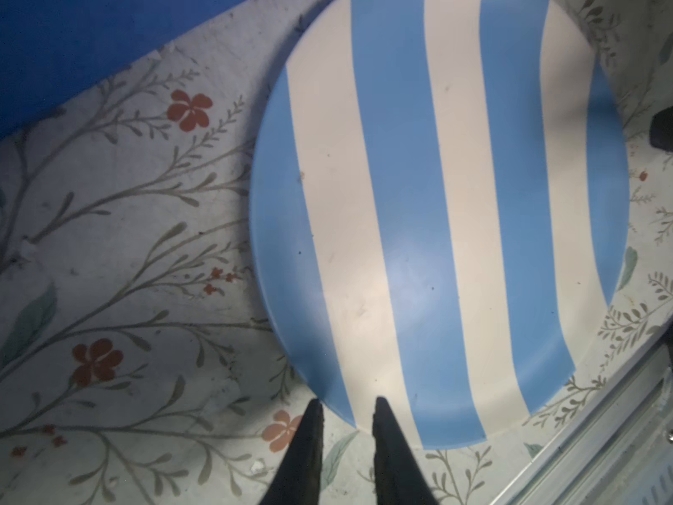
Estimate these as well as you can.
Question: Find the depth of the spot at pixel (x=11, y=150). (in cm) A rough figure will do. Tell me briefly.
Answer: Roughly 9 cm.

Question: So which is further, the spot at pixel (x=109, y=303) or the spot at pixel (x=479, y=410)? Tell me briefly.
Answer: I think the spot at pixel (x=479, y=410).

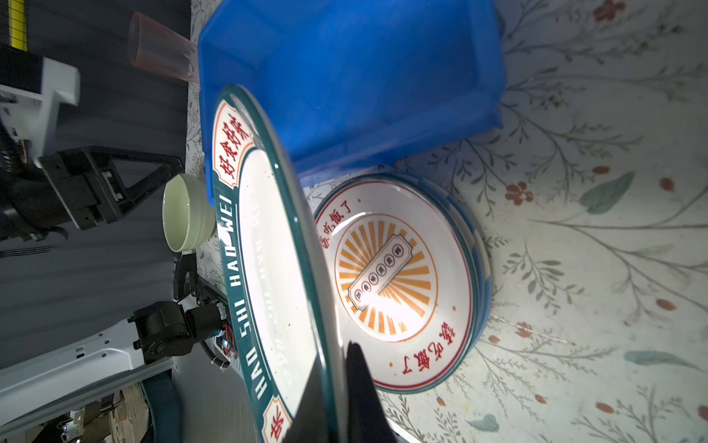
Question: Find the depth of the spot at pixel (x=75, y=296). (in cm) A rough figure will do. Tell me briefly.
Answer: Roughly 58 cm.

Question: So which is further, the spot at pixel (x=607, y=291) or the spot at pixel (x=190, y=409)? Tell me briefly.
Answer: I think the spot at pixel (x=190, y=409).

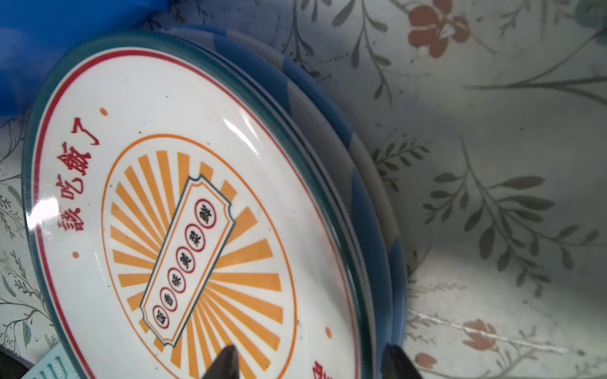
Question: Find the depth of the spot at pixel (x=272, y=316). (in cm) A rough figure will do. Tell me briefly.
Answer: Roughly 14 cm.

Question: So which is further, the spot at pixel (x=436, y=266) or the spot at pixel (x=100, y=134)? Tell me briefly.
Answer: I think the spot at pixel (x=100, y=134).

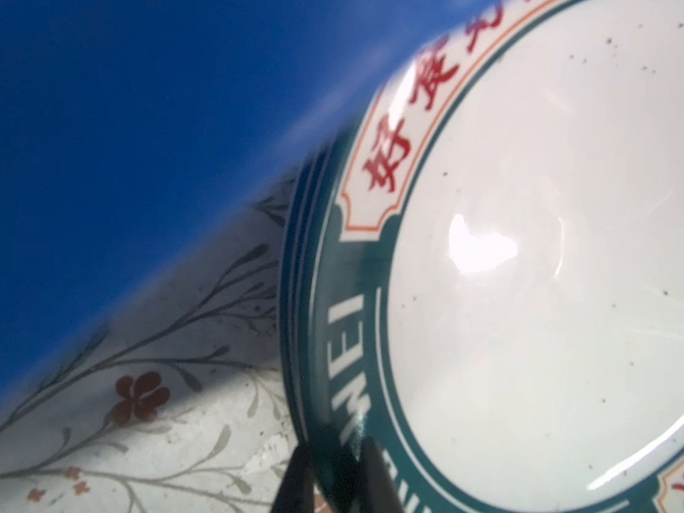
Question: Find the depth of the spot at pixel (x=560, y=166). (in cm) A rough figure will do. Tell me briefly.
Answer: Roughly 11 cm.

Question: So which is further, the spot at pixel (x=569, y=499) or the spot at pixel (x=498, y=303)? Tell me briefly.
Answer: I think the spot at pixel (x=569, y=499).

